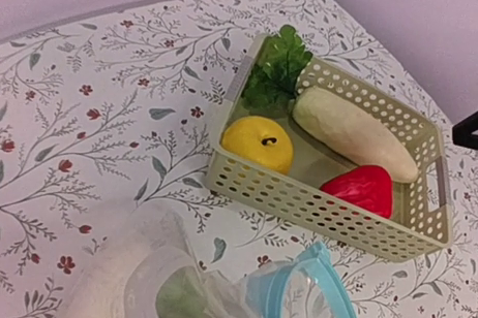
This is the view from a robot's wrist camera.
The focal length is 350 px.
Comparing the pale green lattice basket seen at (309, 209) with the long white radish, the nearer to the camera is the pale green lattice basket.
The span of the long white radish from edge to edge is 6.4 cm.
